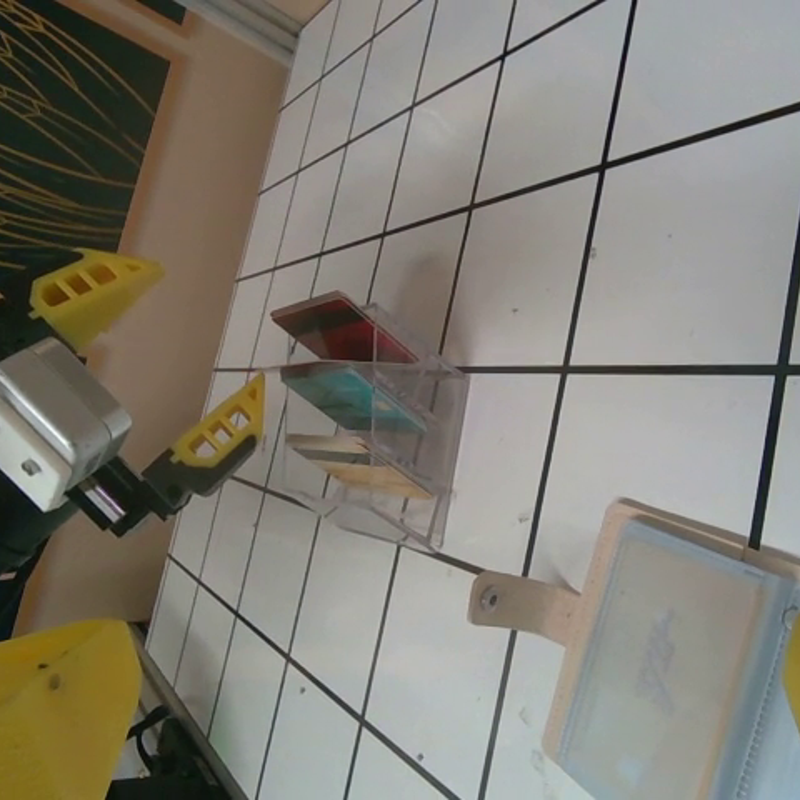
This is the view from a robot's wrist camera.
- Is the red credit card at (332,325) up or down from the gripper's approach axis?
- Shift down.
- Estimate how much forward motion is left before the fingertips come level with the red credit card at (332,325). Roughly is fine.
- 26 centimeters along the approach axis.
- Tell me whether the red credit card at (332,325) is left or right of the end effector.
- From what I can see, left.
